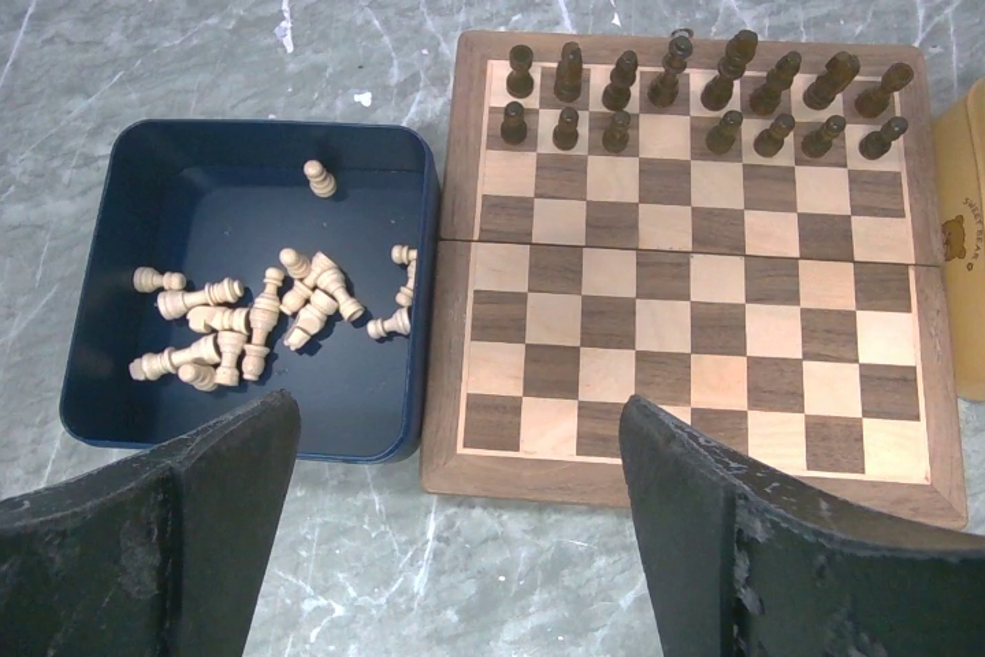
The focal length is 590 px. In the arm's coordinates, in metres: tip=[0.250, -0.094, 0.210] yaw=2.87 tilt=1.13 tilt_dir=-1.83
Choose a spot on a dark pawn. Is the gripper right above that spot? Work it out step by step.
Dark pawn: pixel (876, 143)
Spot straight below the gripper: (479, 443)
Offset right in the picture ~ 0.227 m
Offset up in the picture ~ 0.170 m
Picture right, in the arm's axes = (cos(yaw), sin(yaw)) = (cos(2.87), sin(2.87)) = (-0.963, 0.268)
Picture up, in the arm's axes = (-sin(yaw), cos(yaw)) = (-0.268, -0.963)
Move = offset right * picture right + offset up * picture up = 0.227 * (-0.963, 0.268) + 0.170 * (-0.268, -0.963) = (-0.264, -0.103) m
Goal = tip + move = (0.250, -0.094) + (-0.264, -0.103) = (-0.014, -0.197) m
Distance to move = sqrt((-0.264)**2 + (-0.103)**2) = 0.283 m
Lined up (within 0.02 m)? 0.283 >= 0.02, so no
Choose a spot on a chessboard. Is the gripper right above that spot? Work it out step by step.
Chessboard: pixel (677, 274)
Spot straight below the gripper: (479, 443)
Offset right in the picture ~ 0.111 m
Offset up in the picture ~ 0.095 m
Picture right, in the arm's axes = (cos(yaw), sin(yaw)) = (cos(2.87), sin(2.87)) = (-0.963, 0.268)
Picture up, in the arm's axes = (-sin(yaw), cos(yaw)) = (-0.268, -0.963)
Move = offset right * picture right + offset up * picture up = 0.111 * (-0.963, 0.268) + 0.095 * (-0.268, -0.963) = (-0.132, -0.062) m
Goal = tip + move = (0.250, -0.094) + (-0.132, -0.062) = (0.118, -0.156) m
Distance to move = sqrt((-0.132)**2 + (-0.062)**2) = 0.146 m
Lined up (within 0.02 m)? 0.146 >= 0.02, so no
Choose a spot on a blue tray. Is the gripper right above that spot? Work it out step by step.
Blue tray: pixel (211, 204)
Spot straight below the gripper: (479, 443)
Offset right in the picture ~ -0.178 m
Offset up in the picture ~ 0.152 m
Picture right, in the arm's axes = (cos(yaw), sin(yaw)) = (cos(2.87), sin(2.87)) = (-0.963, 0.268)
Picture up, in the arm's axes = (-sin(yaw), cos(yaw)) = (-0.268, -0.963)
Move = offset right * picture right + offset up * picture up = -0.178 * (-0.963, 0.268) + 0.152 * (-0.268, -0.963) = (0.131, -0.194) m
Goal = tip + move = (0.250, -0.094) + (0.131, -0.194) = (0.381, -0.288) m
Distance to move = sqrt(0.131**2 + (-0.194)**2) = 0.234 m
Lined up (within 0.02 m)? 0.234 >= 0.02, so no
